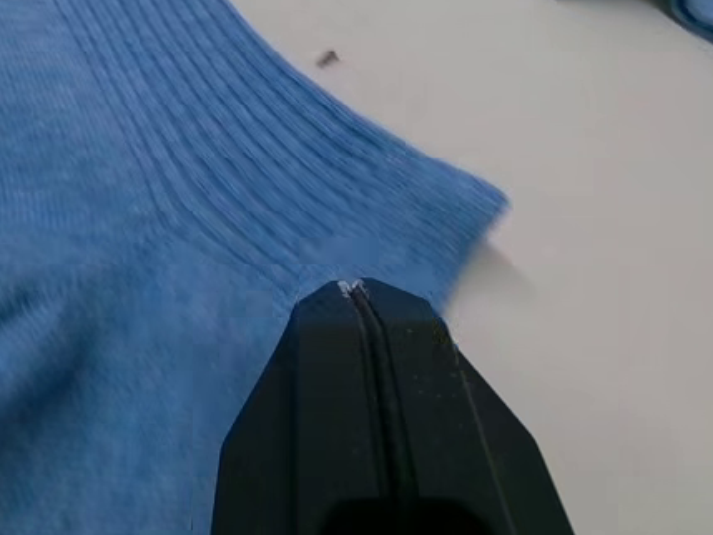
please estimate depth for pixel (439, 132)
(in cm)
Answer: 13.1 cm
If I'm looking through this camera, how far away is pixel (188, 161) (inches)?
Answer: 4.5 in
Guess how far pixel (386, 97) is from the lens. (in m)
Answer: 0.133 m
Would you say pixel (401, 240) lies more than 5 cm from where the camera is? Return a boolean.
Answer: true
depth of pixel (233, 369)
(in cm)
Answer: 9.5 cm
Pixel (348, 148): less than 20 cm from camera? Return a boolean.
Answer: true
